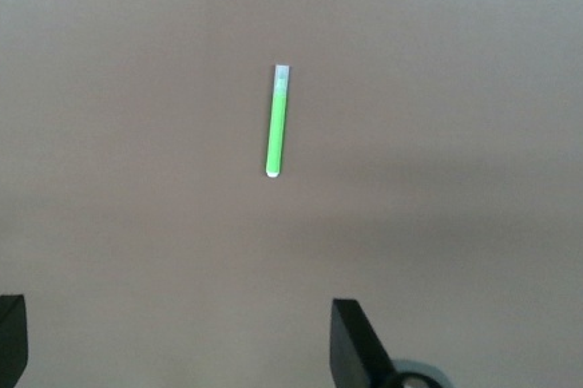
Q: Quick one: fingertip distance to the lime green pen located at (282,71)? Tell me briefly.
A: The gap is 0.448 metres.
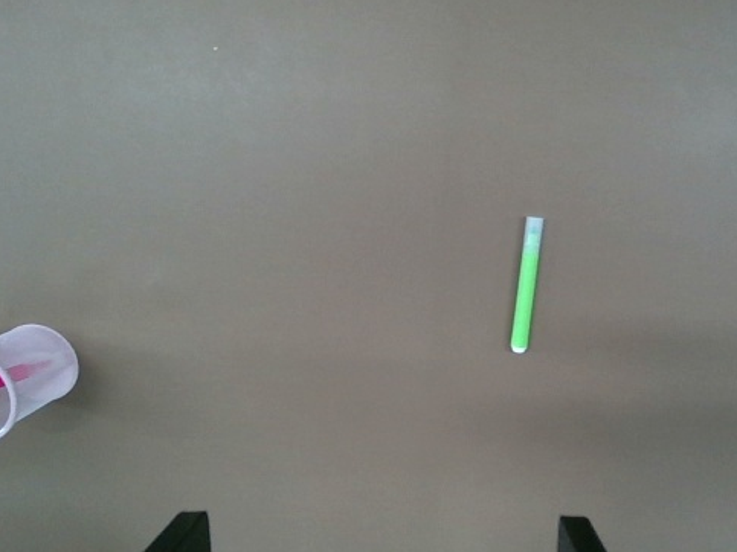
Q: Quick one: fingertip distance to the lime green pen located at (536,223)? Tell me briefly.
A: The gap is 0.424 metres.
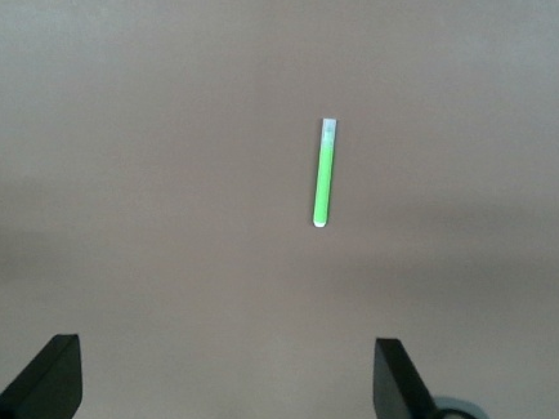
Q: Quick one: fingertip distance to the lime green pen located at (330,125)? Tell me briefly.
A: The gap is 0.444 metres.
